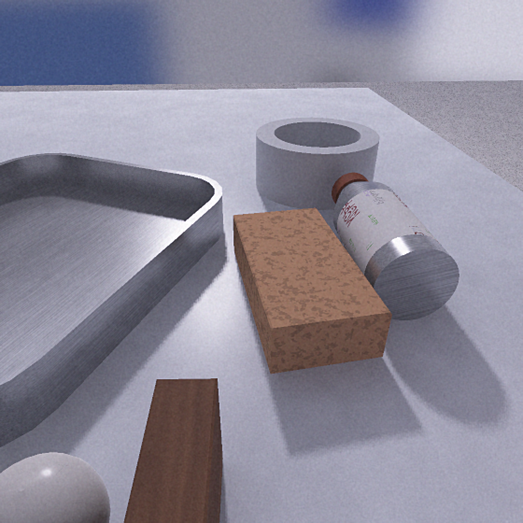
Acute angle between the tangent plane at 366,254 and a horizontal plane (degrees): 69
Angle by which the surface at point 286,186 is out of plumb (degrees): 0
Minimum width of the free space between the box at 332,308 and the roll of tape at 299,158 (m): 0.056
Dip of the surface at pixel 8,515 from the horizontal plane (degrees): 23
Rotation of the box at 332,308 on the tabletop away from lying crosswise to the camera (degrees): 78
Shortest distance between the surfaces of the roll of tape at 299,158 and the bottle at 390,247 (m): 0.016
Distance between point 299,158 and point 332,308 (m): 0.170
